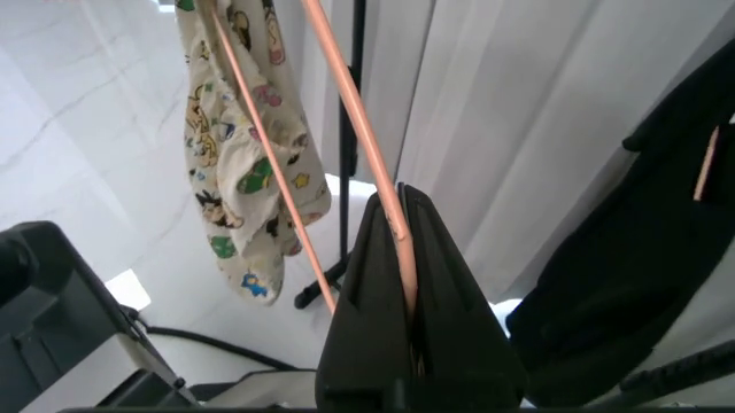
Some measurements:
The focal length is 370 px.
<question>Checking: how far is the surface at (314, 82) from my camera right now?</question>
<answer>The photo places the surface at (314, 82) at a depth of 1.302 metres.</answer>
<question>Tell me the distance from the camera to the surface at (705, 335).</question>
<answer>The distance between the lens and the surface at (705, 335) is 0.699 metres.</answer>
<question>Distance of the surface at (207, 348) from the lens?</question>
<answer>The surface at (207, 348) lies at roughly 1.046 metres from the camera.</answer>
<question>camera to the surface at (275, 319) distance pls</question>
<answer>The surface at (275, 319) lies at roughly 1.117 metres from the camera.</answer>
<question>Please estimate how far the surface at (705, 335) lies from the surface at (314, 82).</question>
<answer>The surface at (314, 82) lies at a distance from the surface at (705, 335) of about 1.233 metres.</answer>
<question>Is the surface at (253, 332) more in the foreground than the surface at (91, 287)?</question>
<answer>No.</answer>
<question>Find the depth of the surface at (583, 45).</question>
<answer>The distance between the camera and the surface at (583, 45) comes out to 0.654 metres.</answer>
